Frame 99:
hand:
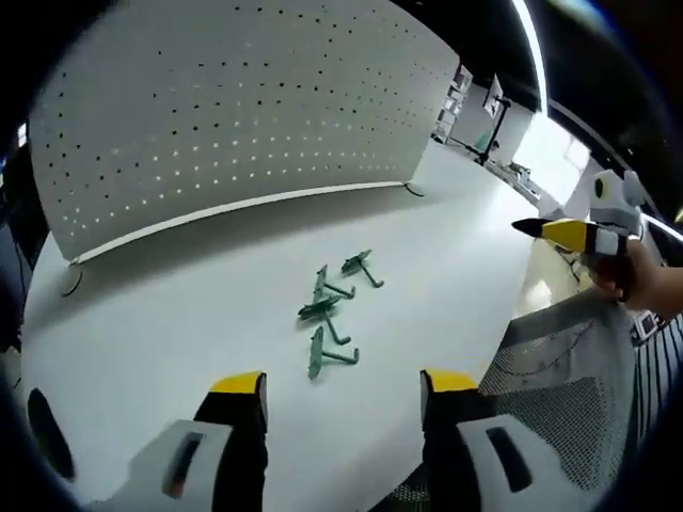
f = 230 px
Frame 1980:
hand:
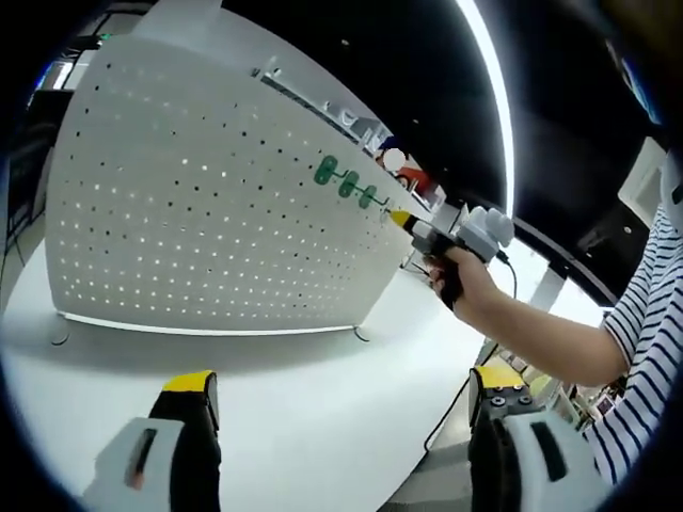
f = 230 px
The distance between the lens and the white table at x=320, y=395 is 13.5 inches.
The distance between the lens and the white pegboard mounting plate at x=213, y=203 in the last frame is 9.0 inches.
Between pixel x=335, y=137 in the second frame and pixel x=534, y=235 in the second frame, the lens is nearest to pixel x=335, y=137 in the second frame.
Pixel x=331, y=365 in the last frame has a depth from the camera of 17.0 inches.
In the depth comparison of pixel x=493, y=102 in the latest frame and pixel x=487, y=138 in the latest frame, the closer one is pixel x=493, y=102 in the latest frame.
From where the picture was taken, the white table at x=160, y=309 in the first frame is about 6.5 inches away.
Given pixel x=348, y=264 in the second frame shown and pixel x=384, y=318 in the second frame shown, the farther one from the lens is pixel x=384, y=318 in the second frame shown.
